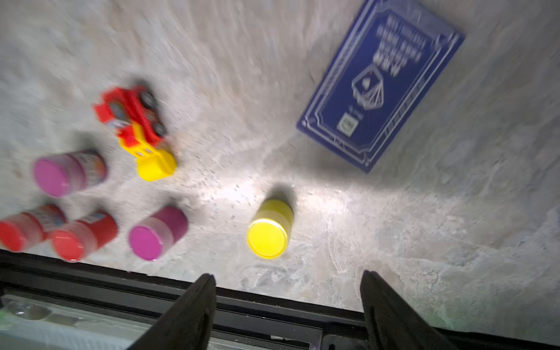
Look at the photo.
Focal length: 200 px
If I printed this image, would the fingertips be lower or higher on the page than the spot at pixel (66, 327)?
The fingertips are higher in the image.

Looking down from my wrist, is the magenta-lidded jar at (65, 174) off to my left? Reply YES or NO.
YES

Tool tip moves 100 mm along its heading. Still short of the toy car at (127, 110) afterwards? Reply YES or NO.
NO

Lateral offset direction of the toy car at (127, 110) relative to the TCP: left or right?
Left, as far as I can tell.

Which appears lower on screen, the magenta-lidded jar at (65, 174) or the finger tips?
The finger tips are lower in the image.

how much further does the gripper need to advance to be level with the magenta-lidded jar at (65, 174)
I'd say 75 mm.

